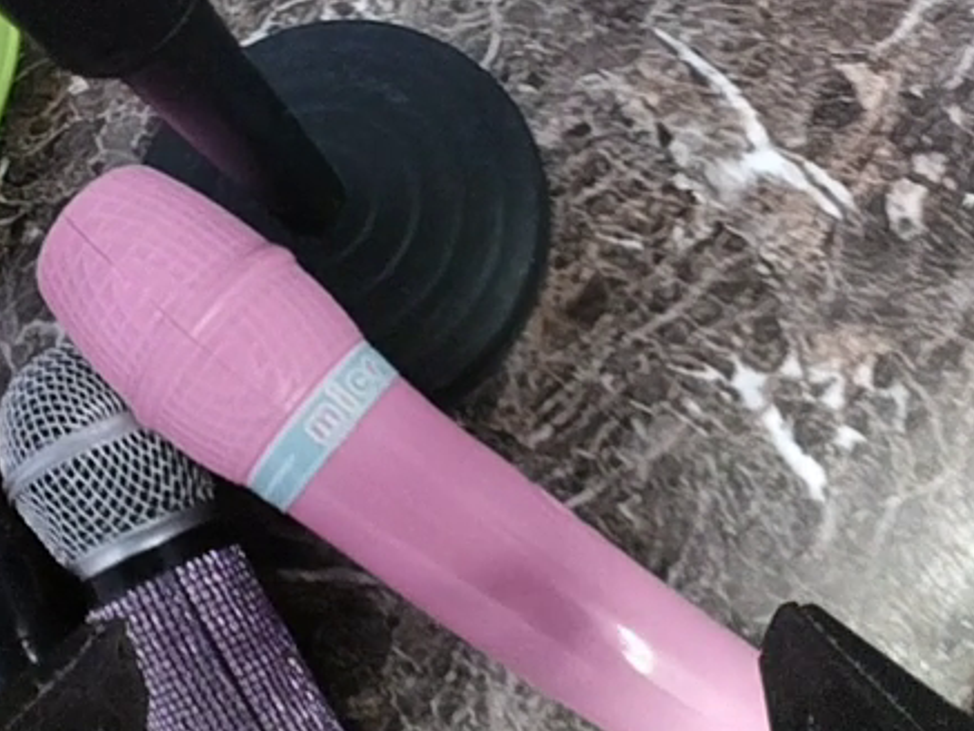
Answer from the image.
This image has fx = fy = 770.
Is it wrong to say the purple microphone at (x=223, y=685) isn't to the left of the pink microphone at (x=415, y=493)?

yes

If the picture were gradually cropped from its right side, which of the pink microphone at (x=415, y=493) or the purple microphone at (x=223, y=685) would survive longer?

the purple microphone

